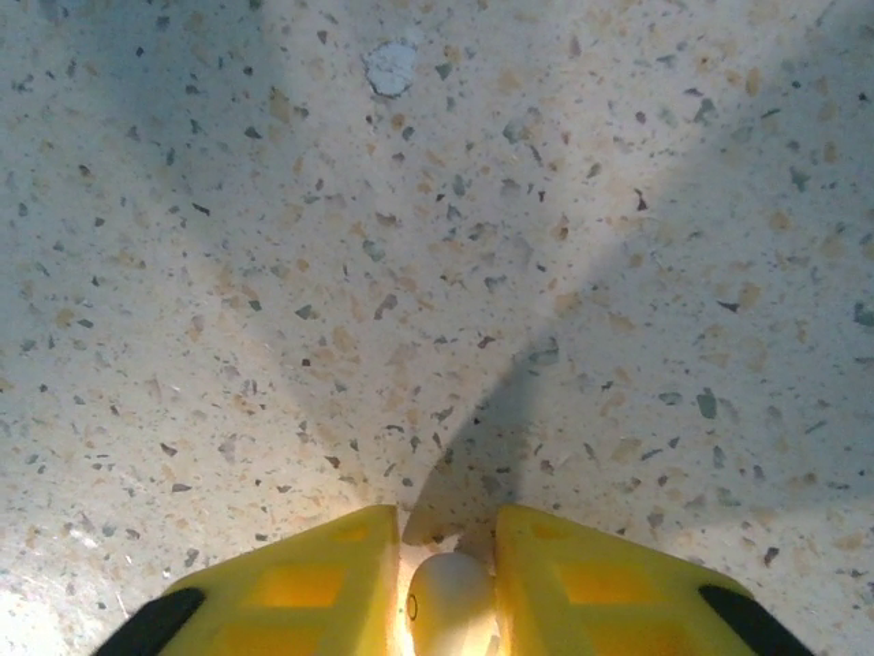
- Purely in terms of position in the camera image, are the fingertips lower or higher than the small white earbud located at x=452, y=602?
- Higher
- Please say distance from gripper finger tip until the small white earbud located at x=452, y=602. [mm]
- Roughly 14 mm
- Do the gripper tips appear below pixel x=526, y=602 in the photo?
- No
